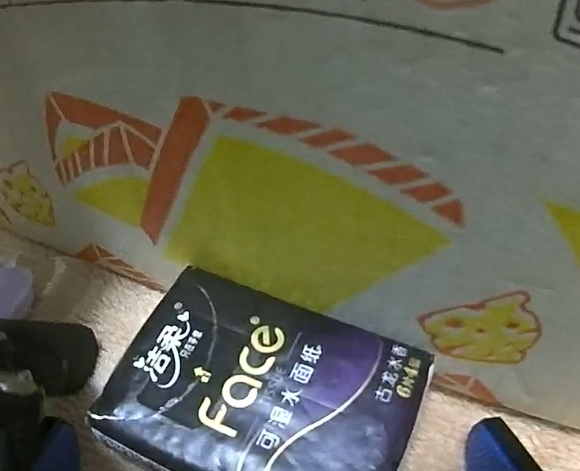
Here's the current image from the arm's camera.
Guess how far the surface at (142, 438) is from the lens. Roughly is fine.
9 cm

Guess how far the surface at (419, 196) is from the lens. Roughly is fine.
7 cm

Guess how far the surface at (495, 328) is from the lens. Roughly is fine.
9 cm

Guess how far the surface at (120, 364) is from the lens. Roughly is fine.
10 cm

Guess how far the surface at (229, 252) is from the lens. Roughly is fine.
11 cm

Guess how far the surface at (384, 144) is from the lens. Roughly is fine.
7 cm

